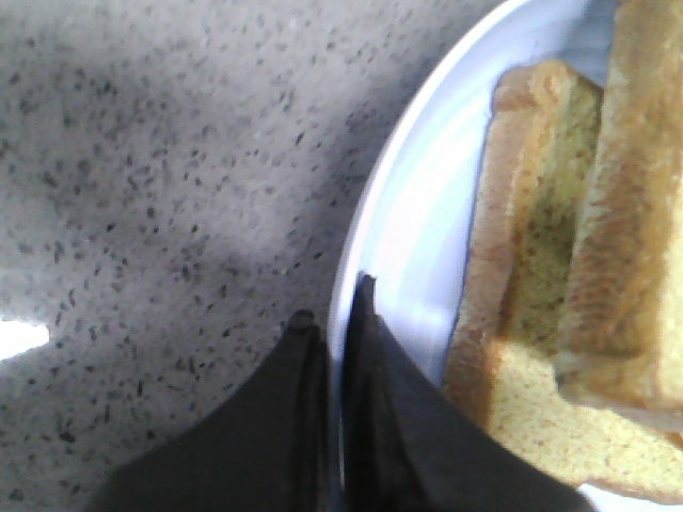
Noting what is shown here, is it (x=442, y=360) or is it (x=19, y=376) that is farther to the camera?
(x=442, y=360)

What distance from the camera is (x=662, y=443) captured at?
0.155 meters

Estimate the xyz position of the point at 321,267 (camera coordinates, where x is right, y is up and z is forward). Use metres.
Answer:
(-0.006, -0.010, 0.143)

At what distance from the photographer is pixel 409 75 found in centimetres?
15.6

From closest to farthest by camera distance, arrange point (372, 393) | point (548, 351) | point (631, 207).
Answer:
point (372, 393) → point (631, 207) → point (548, 351)

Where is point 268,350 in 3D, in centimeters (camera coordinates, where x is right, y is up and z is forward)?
(-1.9, -3.1, 13.7)

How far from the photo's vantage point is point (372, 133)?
0.494ft

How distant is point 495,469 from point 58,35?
0.124 metres

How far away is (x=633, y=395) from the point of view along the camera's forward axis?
0.321 ft

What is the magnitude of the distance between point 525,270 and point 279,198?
0.222 feet

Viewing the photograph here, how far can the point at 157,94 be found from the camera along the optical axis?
0.128m

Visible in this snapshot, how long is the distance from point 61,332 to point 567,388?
0.370ft

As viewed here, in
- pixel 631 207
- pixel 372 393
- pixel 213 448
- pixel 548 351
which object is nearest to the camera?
pixel 213 448

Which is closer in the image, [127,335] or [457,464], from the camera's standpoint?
[457,464]

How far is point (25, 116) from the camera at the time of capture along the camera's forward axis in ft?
0.384

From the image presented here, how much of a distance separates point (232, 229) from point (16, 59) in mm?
60

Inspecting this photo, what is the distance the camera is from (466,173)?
151mm

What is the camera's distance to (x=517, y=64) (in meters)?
0.152

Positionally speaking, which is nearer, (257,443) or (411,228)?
(257,443)

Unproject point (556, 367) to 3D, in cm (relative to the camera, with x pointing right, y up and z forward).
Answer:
(4.8, -3.1, 11.9)

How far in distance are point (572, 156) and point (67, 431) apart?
143mm

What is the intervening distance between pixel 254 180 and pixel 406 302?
5.2cm

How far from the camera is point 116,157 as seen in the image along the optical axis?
0.124 meters
